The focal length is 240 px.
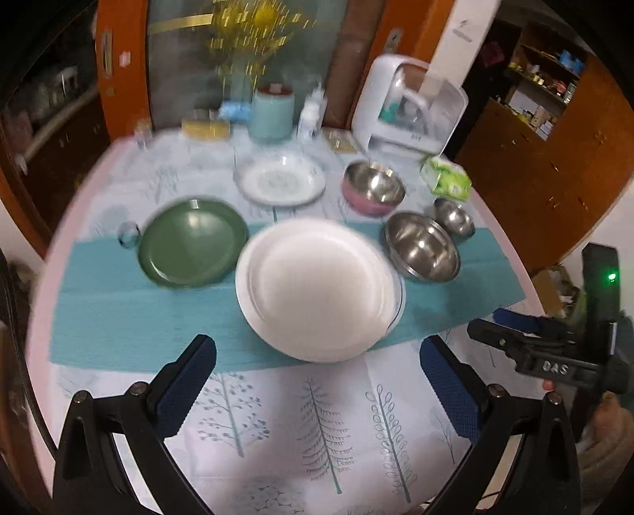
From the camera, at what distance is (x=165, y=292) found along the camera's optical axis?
0.290m

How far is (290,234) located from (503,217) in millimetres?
2027

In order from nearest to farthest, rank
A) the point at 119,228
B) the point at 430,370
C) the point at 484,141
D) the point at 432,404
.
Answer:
1. the point at 430,370
2. the point at 432,404
3. the point at 119,228
4. the point at 484,141

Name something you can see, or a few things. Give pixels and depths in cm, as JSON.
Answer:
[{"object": "teal runner", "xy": [119, 317], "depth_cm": 25.2}]

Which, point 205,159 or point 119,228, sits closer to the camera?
point 119,228

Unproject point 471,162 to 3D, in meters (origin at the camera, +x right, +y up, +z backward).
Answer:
(1.439, 0.977, -1.760)

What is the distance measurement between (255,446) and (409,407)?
8.00 inches

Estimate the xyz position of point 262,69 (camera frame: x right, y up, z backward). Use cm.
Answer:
(-13.8, 52.4, -47.2)

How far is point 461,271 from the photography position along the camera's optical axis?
43.3cm

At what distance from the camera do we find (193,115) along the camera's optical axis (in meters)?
0.491

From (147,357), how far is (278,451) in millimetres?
195

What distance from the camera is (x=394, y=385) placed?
11.36 inches

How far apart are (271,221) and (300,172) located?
15.5 centimetres

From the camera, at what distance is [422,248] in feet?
1.399

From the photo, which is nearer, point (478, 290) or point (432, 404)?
point (432, 404)

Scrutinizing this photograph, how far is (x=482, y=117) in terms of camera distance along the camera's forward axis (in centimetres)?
148.3

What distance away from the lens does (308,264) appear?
366 millimetres

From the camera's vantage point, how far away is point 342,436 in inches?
9.49
